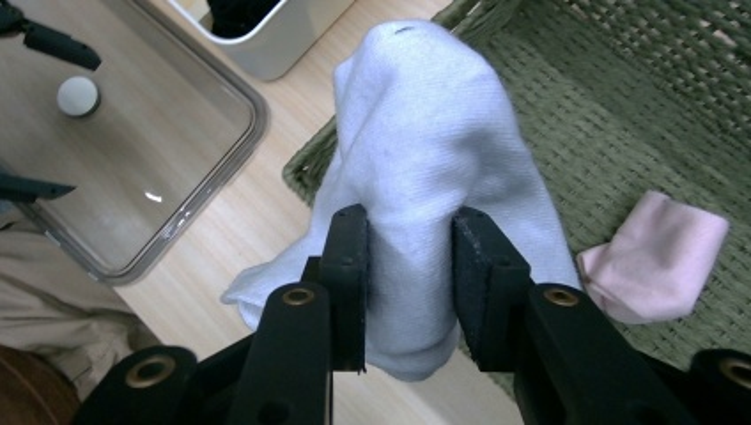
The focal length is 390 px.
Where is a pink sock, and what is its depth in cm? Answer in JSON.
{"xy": [654, 257], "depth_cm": 25.4}
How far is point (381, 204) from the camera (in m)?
0.093
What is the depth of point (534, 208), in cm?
11.1
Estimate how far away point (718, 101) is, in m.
0.284
